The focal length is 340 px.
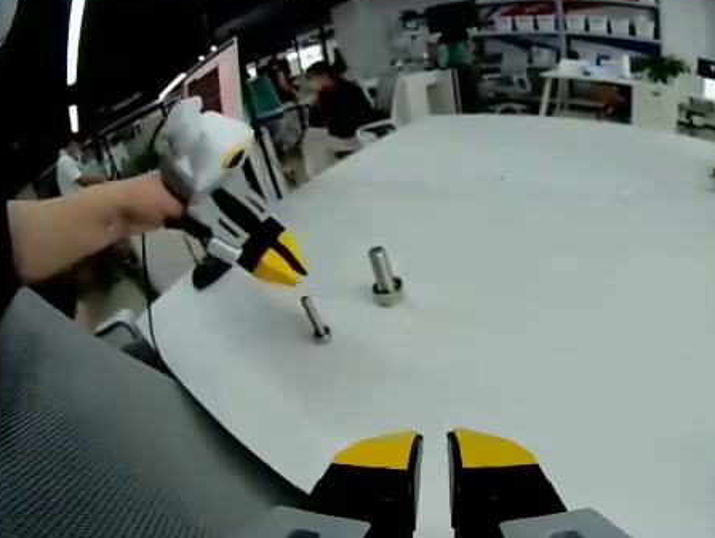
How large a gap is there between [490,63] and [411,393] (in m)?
5.85

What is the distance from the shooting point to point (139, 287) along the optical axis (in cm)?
261.0

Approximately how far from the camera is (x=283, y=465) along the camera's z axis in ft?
0.84

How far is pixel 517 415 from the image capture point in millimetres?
230

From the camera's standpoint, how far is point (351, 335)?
36.5 centimetres

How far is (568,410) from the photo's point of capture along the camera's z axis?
8.43 inches

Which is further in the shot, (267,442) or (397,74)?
(397,74)

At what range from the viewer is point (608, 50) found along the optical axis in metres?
3.17

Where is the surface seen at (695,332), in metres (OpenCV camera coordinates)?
(0.333, 0.062, 0.206)

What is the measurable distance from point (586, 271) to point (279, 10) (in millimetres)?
6586

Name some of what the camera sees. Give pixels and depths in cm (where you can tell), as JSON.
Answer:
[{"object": "grey mesh chair", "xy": [93, 490]}, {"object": "stud", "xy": [383, 276], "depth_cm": 37.2}]

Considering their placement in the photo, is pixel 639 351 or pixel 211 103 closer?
pixel 639 351

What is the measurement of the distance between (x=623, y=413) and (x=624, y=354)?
6.5 cm

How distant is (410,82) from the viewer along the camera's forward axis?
3377 millimetres

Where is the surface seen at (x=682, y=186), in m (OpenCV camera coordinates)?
(0.610, -0.174, 0.409)

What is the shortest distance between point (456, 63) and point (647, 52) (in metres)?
2.98

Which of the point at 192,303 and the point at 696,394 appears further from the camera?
the point at 192,303

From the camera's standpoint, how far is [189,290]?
57.8cm
